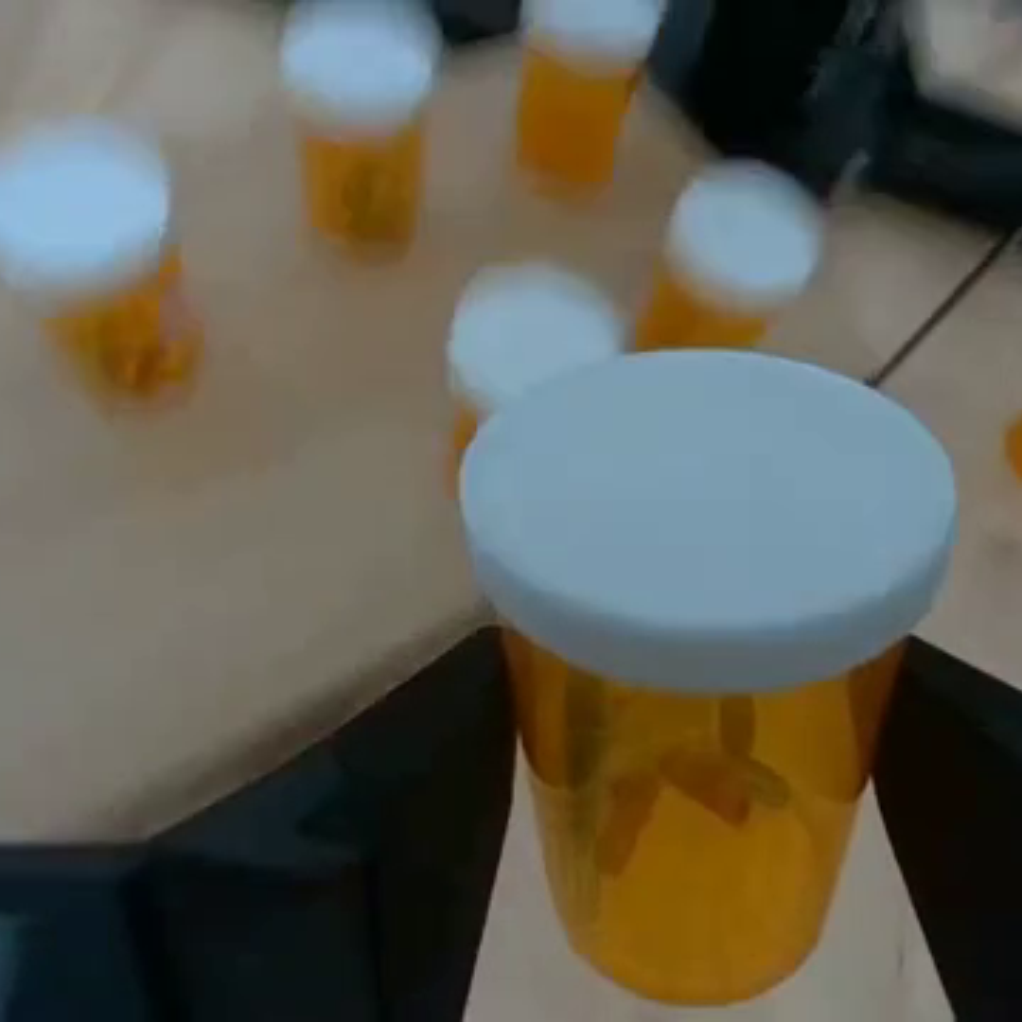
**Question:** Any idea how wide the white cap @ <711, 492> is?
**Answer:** 1.6 inches

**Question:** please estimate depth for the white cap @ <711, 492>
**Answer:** 3.2 inches

